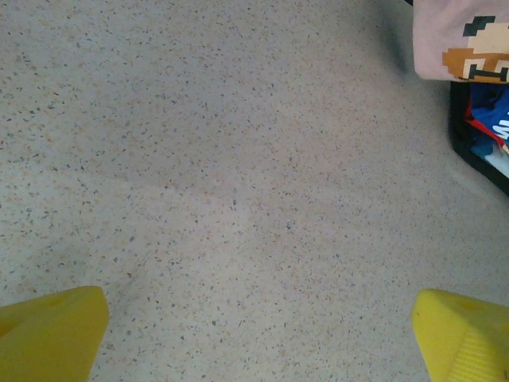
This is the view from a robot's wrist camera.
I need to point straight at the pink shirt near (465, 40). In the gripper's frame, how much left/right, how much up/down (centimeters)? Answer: 24.5 centimeters right; 6.7 centimeters up
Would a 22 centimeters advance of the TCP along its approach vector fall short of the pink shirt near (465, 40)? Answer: yes
